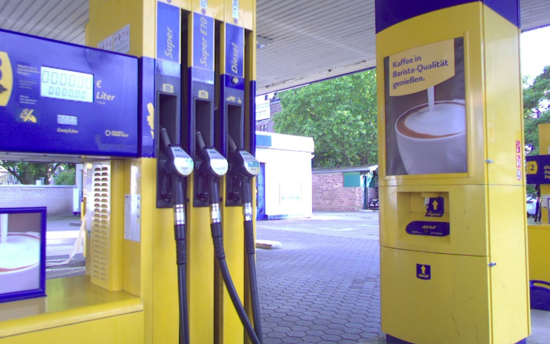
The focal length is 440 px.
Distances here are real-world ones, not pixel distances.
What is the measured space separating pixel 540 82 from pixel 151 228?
21.0 meters

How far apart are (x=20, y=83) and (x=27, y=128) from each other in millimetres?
176

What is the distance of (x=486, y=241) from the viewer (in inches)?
588

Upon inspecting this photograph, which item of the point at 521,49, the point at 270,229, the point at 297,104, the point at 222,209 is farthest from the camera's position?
the point at 297,104

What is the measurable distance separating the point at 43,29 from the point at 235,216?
975 cm

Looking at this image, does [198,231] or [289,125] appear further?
[289,125]

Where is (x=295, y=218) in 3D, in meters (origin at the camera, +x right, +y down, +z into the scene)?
(1.08, 2.44, 24.39)

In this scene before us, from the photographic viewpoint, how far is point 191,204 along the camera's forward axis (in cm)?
2002

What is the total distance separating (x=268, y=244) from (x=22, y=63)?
10.2 metres

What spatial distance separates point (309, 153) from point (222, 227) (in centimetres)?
1607

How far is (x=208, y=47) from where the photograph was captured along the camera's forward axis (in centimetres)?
164

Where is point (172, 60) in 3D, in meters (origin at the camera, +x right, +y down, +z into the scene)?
(-0.41, -0.42, 1.71)

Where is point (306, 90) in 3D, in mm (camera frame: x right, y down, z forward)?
(2623, -6848, 39195)

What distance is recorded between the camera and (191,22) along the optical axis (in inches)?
59.4

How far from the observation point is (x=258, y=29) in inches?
68.9

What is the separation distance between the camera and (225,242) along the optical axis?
10550mm

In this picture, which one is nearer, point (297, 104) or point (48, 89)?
point (48, 89)

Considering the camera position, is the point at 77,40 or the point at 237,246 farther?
the point at 237,246

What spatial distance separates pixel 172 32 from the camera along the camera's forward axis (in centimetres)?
180

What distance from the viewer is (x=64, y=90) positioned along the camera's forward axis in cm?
145

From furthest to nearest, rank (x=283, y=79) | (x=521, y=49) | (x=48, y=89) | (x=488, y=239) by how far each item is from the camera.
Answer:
(x=488, y=239), (x=283, y=79), (x=521, y=49), (x=48, y=89)

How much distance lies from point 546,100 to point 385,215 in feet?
97.4

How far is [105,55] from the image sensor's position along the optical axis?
1.31 m
